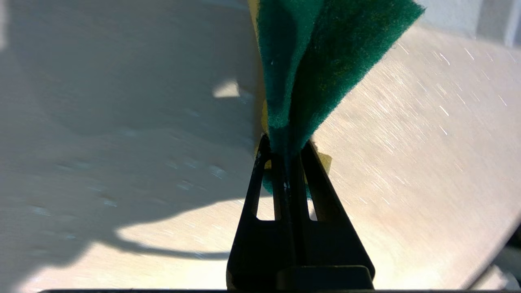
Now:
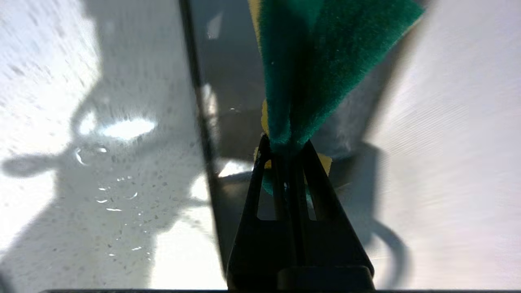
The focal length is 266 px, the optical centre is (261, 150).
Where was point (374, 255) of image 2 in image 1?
[205, 243]
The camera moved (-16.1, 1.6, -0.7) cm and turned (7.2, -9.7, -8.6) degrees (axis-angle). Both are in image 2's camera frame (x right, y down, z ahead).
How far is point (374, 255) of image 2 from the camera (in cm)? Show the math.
Match in image 1: (205, 243)
Lens distortion: small
Without the rotation = (205, 243) rotated by (-7.2, 9.7, 8.6) degrees = (233, 273)
Shift in x = 233 - 374 = -141 px
Pixels from centre = 233 - 261 = -28 px
Depth = (focal length * move right - pixels from centre * move ahead) / shift = (266 * (-16.1) - (-28) * (-0.7)) / (-141) = (-4282.6 - 19.6) / (-141) = -4302.2 / (-141) = 30.5 cm
